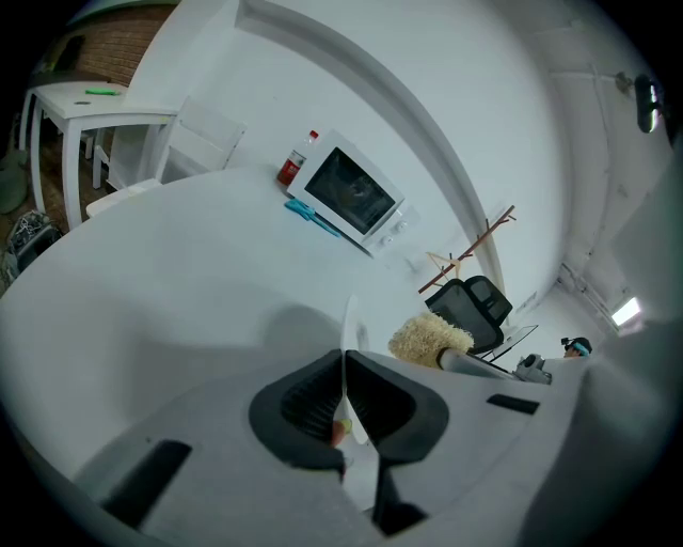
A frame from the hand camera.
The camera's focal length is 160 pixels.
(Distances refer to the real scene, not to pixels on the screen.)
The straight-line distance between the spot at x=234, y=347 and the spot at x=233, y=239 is 0.16 m.
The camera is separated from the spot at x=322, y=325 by 0.22 m.
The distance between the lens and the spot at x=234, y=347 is 0.13 m.
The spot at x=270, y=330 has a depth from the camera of 0.16 m.
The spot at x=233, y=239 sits 0.21 m from the camera.
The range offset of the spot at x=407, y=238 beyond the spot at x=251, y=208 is 0.88 m.
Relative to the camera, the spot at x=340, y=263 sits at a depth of 0.41 m.
